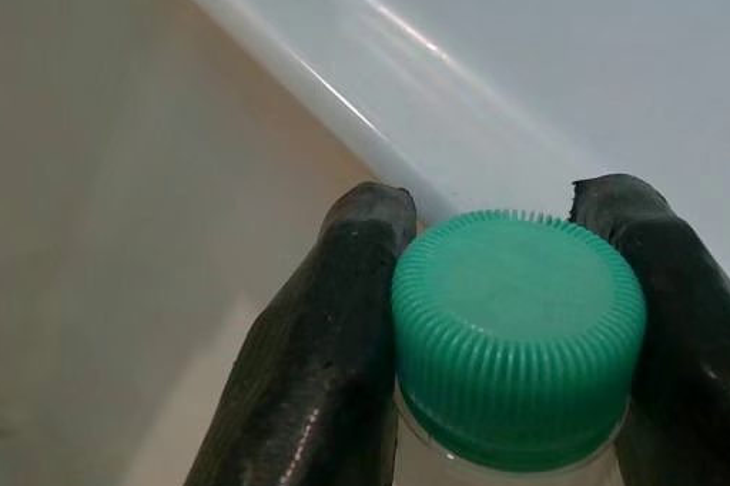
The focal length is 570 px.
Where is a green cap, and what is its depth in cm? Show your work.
Position in the image: (521, 309)
Endpoints: (503, 470), (527, 214)
Size in pixels = sqrt((527 - 503)**2 + (470 - 214)**2) = 257 px
Real size ~ 3.1 cm
Depth = focal length * real size / size in pixels = 570 * 3.1 / 257 = 6.9 cm
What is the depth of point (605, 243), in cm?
7.3
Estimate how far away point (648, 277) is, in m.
0.068
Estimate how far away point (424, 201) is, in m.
0.115
